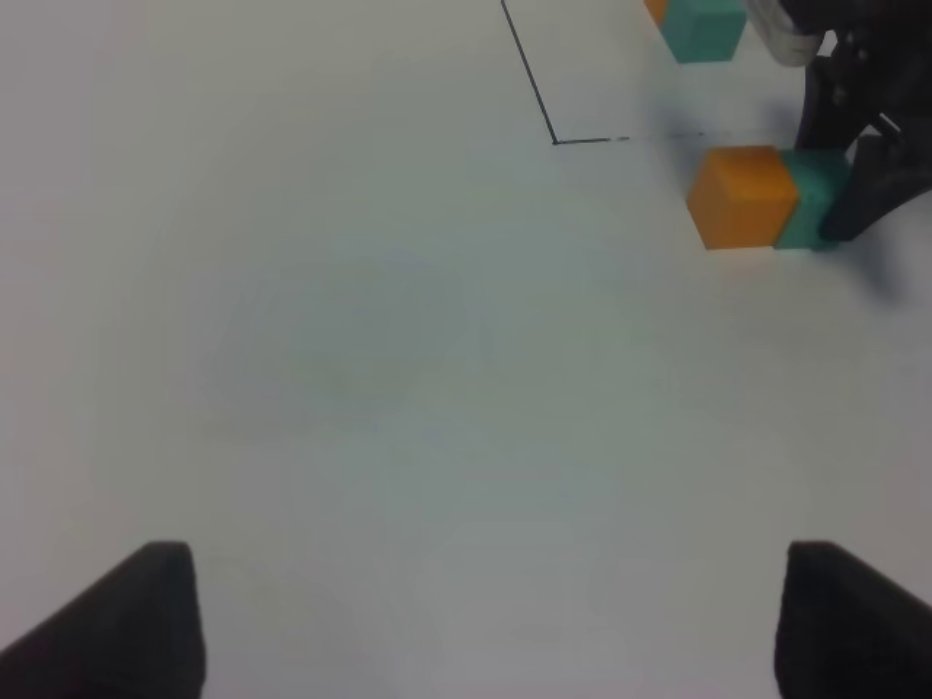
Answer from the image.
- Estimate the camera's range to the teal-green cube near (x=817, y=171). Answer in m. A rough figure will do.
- 0.48 meters
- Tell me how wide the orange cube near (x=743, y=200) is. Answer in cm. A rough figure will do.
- 6 centimeters
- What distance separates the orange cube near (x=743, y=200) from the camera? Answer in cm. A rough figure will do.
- 47 centimeters
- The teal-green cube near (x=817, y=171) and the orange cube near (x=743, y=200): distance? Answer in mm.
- 46 millimeters
